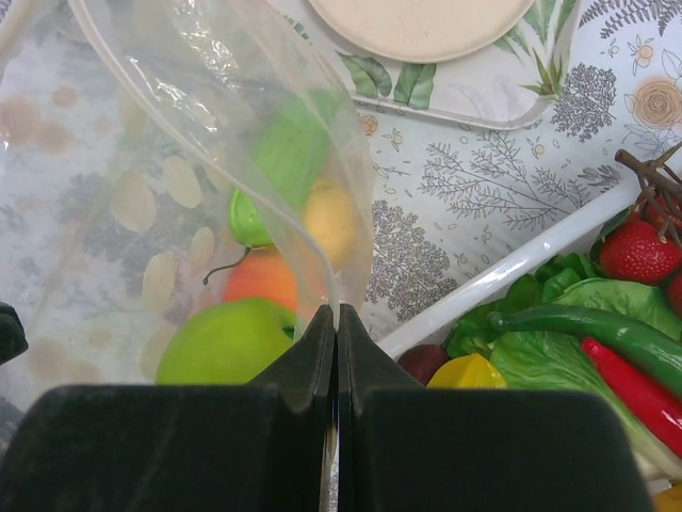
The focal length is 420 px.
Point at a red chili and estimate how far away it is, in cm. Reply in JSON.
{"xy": [656, 408], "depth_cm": 22.6}
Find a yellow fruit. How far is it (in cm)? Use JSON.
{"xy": [470, 372], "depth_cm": 25.7}
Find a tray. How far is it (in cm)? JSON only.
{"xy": [501, 88], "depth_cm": 34.2}
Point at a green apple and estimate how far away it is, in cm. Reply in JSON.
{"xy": [230, 340], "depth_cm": 20.6}
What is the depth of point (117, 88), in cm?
37.2
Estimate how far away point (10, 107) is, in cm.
38.1
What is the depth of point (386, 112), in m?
0.355
